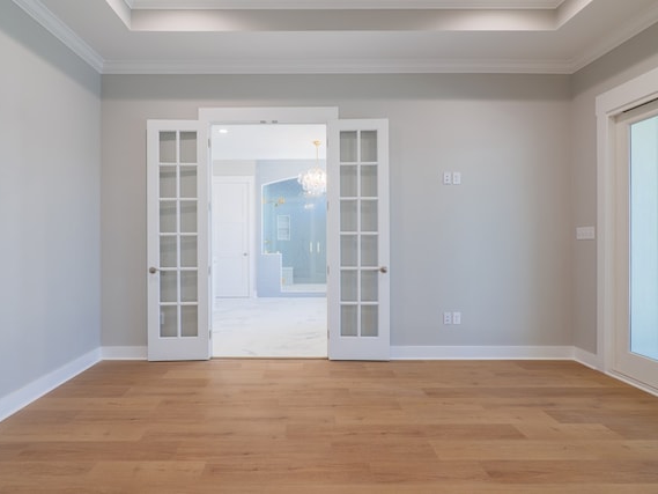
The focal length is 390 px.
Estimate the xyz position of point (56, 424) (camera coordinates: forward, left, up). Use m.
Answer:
(2.36, 1.68, -1.09)

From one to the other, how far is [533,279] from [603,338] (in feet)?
2.34

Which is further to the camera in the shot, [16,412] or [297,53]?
[297,53]

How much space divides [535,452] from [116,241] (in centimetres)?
363

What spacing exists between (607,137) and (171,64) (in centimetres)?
384

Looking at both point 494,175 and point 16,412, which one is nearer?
point 16,412

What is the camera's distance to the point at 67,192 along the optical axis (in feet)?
10.2

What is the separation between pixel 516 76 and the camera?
364cm

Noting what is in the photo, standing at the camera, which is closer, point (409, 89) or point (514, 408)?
point (514, 408)

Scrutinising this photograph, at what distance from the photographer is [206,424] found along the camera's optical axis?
2361 mm

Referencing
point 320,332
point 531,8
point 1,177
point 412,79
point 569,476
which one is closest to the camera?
point 569,476

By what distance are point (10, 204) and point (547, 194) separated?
429cm

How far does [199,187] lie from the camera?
361 cm

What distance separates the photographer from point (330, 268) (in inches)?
143

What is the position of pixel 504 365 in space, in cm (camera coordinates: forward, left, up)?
(350, -158, -106)

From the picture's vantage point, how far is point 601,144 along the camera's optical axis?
129 inches

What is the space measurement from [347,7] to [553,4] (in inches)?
63.0

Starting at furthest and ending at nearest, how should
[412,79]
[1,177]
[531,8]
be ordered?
[412,79], [531,8], [1,177]

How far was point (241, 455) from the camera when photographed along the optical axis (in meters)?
2.02

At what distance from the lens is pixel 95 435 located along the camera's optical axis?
2.22 m

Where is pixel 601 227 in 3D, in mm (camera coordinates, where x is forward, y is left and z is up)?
(3285, -2294, 165)

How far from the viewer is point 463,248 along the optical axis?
145 inches

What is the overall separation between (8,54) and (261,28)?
171cm
